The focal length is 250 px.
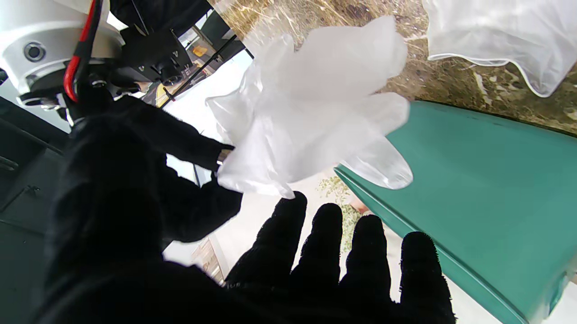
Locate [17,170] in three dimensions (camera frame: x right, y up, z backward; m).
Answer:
(-2.842, -0.045, -2.500)

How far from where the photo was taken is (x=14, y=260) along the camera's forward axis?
81.07 inches

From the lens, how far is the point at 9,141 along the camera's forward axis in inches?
102.44

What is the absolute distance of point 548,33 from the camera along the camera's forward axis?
0.510 ft

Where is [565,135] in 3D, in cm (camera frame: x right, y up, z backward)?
(23.1, 2.6, -20.3)

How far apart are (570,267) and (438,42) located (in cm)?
22.2

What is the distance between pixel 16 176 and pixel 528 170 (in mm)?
3769

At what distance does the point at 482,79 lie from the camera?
0.23m

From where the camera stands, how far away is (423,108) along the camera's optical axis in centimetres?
30.3

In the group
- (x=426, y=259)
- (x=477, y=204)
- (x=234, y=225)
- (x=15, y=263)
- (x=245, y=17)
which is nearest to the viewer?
(x=426, y=259)

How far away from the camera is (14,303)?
1.90 metres

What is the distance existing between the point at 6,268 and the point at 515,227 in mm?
3229

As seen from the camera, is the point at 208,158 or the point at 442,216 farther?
the point at 442,216

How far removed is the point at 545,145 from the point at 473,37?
109mm

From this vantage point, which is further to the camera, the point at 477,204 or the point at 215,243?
the point at 215,243

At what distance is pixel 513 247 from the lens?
7.05 inches

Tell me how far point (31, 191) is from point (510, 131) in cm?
364.4

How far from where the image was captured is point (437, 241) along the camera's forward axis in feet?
0.66

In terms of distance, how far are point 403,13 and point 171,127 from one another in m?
0.23

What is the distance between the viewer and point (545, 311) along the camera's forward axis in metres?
0.19

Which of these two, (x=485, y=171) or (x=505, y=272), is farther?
(x=485, y=171)

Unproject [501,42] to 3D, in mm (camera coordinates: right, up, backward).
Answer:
(157, 92, -181)

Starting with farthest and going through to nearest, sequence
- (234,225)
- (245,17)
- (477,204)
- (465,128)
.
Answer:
(234,225) → (245,17) → (465,128) → (477,204)
